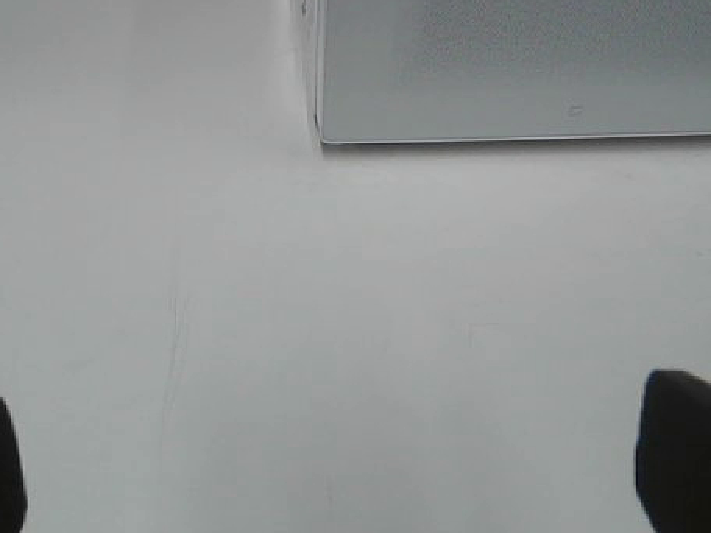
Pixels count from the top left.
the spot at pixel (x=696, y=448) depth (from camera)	107 mm
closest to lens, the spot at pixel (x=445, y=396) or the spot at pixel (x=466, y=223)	the spot at pixel (x=445, y=396)
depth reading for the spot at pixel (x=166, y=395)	407 mm
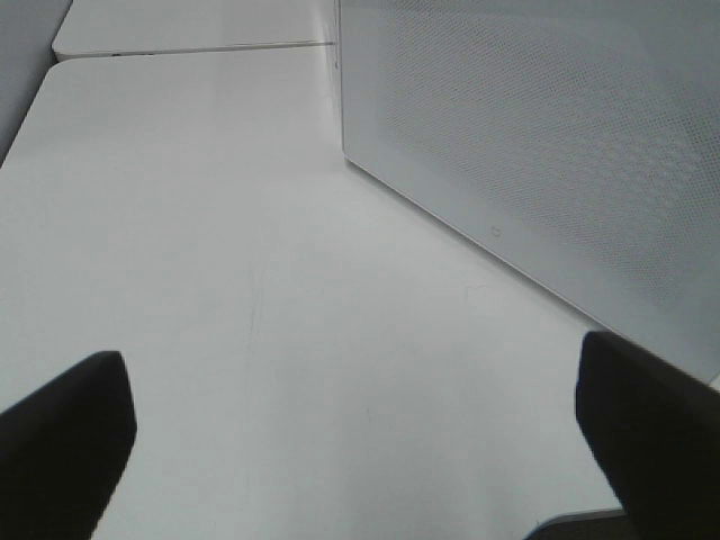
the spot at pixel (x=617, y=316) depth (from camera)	395 mm
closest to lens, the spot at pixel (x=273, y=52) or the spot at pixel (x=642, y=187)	the spot at pixel (x=642, y=187)
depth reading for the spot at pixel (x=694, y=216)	305 mm
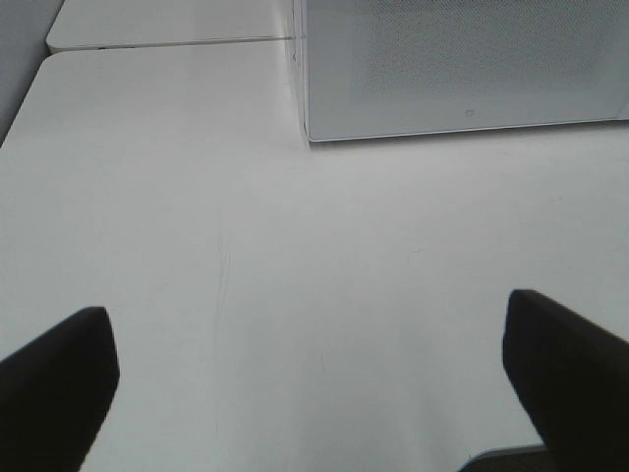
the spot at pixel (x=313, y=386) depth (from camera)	362 mm
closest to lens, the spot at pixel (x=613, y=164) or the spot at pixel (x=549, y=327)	the spot at pixel (x=549, y=327)
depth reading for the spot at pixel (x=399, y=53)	453 mm
